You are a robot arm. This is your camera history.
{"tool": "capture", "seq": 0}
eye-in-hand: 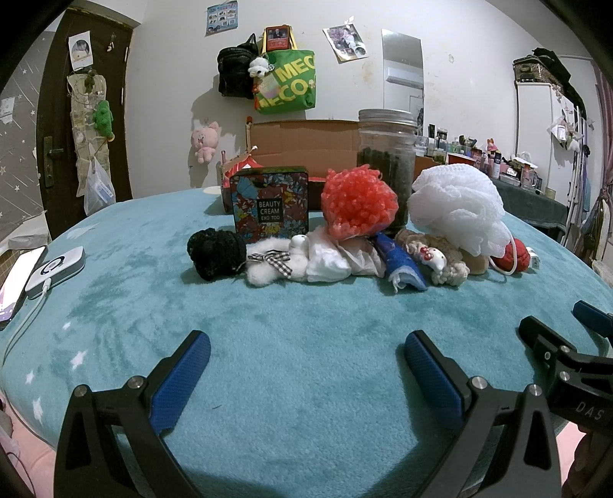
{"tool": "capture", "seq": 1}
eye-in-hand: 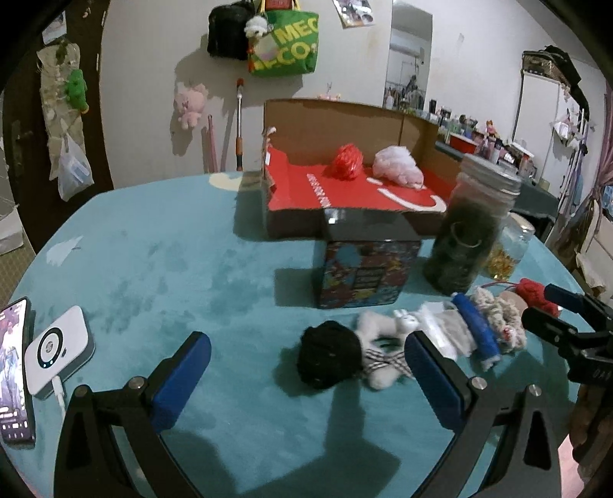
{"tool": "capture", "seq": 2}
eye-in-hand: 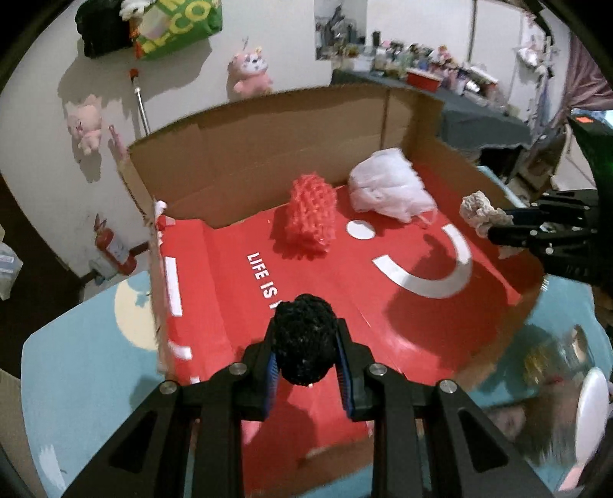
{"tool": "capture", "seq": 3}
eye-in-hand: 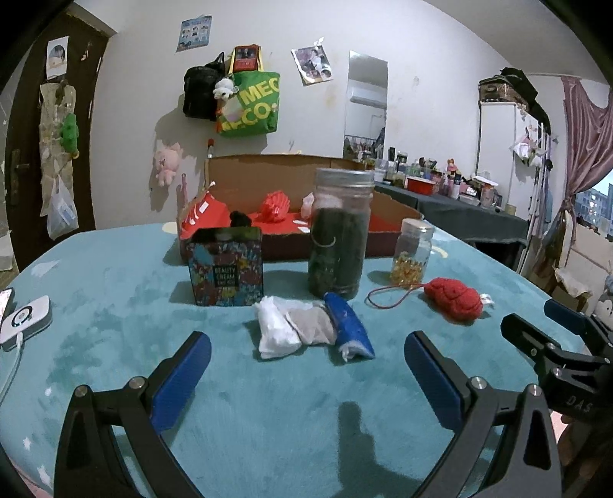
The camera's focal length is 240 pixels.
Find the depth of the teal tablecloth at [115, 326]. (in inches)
6.2 in

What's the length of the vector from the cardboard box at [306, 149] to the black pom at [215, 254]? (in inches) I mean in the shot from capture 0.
16.6 in

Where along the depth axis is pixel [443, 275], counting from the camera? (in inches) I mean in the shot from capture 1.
7.5 in

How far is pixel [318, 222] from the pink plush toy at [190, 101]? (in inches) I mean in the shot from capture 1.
46.1 in

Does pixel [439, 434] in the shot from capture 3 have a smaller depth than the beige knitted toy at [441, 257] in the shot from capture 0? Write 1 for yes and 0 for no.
1

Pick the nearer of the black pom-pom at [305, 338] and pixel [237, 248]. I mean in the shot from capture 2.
The black pom-pom at [305, 338]

